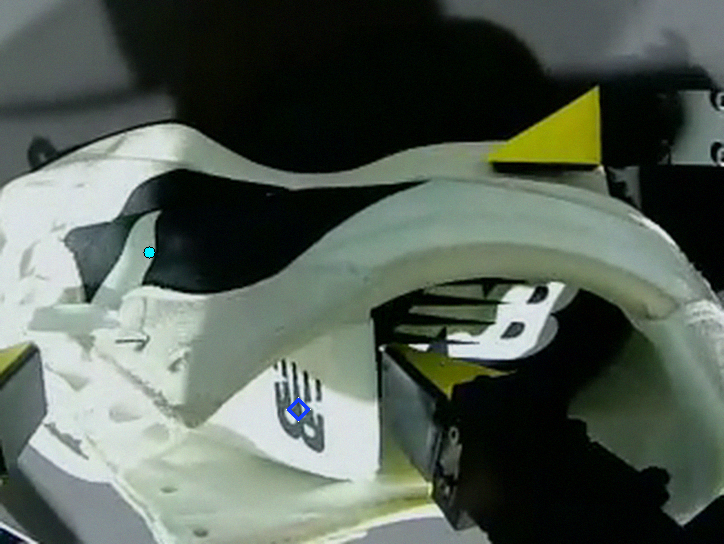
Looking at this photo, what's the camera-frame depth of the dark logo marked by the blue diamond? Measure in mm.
100 millimeters

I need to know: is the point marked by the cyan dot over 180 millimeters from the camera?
No

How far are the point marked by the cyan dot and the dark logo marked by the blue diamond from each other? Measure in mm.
55 millimeters

